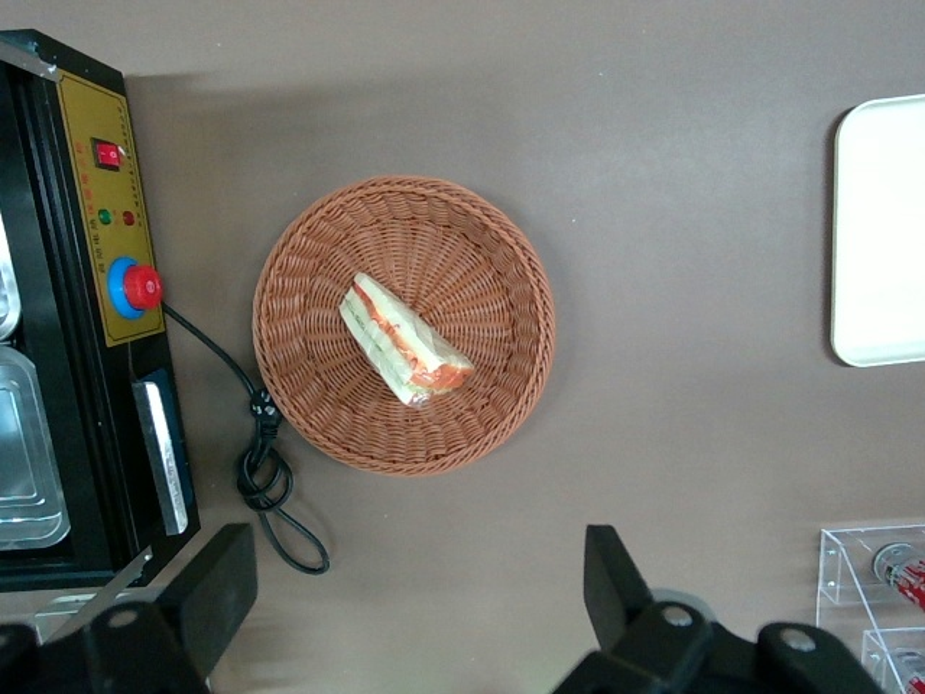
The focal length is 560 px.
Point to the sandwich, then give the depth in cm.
406,340, 49.2 cm

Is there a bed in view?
No

